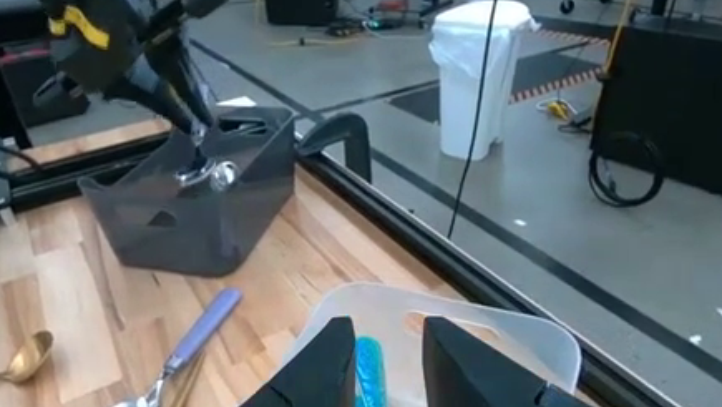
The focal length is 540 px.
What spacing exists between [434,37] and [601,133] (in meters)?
0.782

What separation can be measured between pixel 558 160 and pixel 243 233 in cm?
216.2

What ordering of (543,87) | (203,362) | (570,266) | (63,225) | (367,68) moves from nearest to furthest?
(203,362) → (63,225) → (570,266) → (543,87) → (367,68)

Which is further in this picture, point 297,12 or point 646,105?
point 297,12

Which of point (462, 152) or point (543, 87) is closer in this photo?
point (462, 152)

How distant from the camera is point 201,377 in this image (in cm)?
36.3

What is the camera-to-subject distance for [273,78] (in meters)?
3.499

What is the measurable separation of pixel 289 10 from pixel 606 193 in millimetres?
3210

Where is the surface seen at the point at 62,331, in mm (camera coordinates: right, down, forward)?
(-234, 100, 408)

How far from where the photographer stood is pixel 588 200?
6.862ft

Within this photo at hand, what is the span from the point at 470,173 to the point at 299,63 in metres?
1.868

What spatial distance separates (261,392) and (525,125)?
2832mm

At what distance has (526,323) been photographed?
0.284 metres

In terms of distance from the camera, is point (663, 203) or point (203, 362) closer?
point (203, 362)

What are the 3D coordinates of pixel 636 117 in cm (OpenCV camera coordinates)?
(106.4, -33.1, 212.9)

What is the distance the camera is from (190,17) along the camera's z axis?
406 mm

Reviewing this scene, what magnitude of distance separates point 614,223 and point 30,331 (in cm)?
193.3

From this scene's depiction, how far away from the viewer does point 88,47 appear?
378 millimetres

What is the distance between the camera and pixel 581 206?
204.8 centimetres

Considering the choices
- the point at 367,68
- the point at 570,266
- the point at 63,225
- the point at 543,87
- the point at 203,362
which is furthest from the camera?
the point at 367,68

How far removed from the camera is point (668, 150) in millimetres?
2111

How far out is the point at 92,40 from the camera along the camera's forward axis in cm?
37.5

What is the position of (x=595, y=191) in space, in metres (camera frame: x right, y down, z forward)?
(0.916, -0.043, 2.138)
